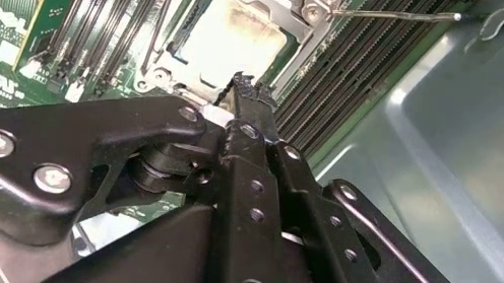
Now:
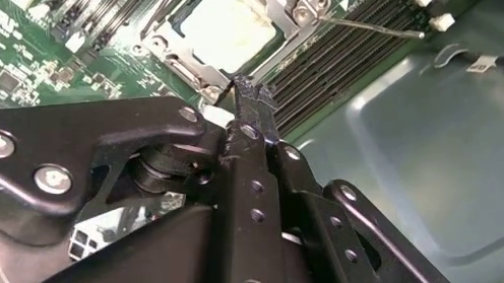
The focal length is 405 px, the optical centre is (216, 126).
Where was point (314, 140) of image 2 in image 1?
[354, 145]
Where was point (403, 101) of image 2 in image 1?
[451, 87]
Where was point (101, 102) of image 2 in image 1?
on the gripper
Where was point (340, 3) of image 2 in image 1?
out of view
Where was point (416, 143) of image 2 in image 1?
[474, 137]
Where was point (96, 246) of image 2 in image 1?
out of view
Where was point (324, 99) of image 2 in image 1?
[358, 99]
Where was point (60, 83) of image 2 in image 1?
hidden
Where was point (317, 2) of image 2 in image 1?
out of view
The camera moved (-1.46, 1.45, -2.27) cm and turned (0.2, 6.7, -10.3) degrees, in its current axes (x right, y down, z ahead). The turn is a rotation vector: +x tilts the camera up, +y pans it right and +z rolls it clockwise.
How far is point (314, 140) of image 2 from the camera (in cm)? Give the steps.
Same point in image 1: (354, 145)
Lens distortion: small
Without the rotation = (354, 145) rotated by (-0.2, -6.7, 10.3) degrees = (298, 165)
Disparity in y = 165 − 140 = 25 px
Pixels from centre = 165 − 126 = 39 px
Depth = (focal length × move down − pixels from centre × move ahead) / disparity = (405 × 1.45 − 39 × (-2.27)) / 25 = (587.25 − (-88.53)) / 25 = 675.78 / 25 = 27.0 cm
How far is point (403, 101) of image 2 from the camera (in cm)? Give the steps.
Same point in image 1: (451, 87)
Lens distortion: small
Without the rotation = (451, 87) rotated by (-0.2, -6.7, 10.3) degrees = (394, 127)
Disparity in y = 127 − 101 = 26 px
Pixels from centre = 127 − 126 = 1 px
Depth = (focal length × move down − pixels from centre × move ahead) / disparity = (405 × 1.45 − 1 × (-2.27)) / 26 = (587.25 − (-2.27)) / 26 = 589.52 / 26 = 22.7 cm
